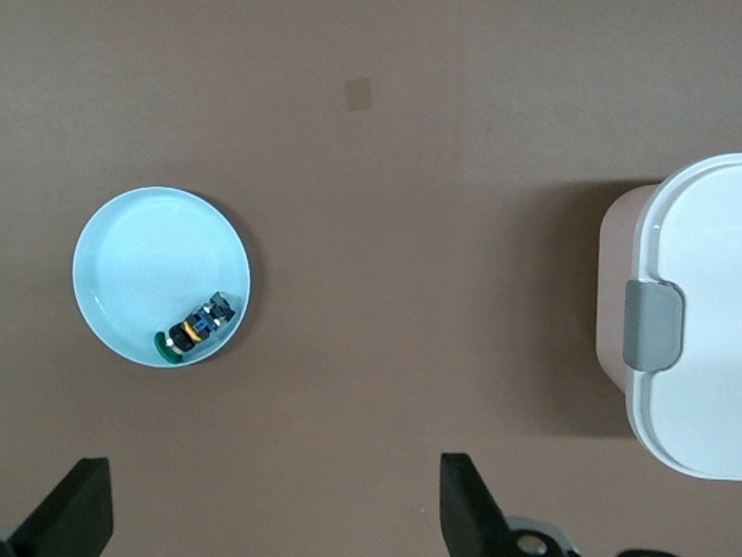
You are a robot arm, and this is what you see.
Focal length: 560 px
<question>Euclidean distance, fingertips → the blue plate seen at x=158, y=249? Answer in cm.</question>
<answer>44.2 cm</answer>
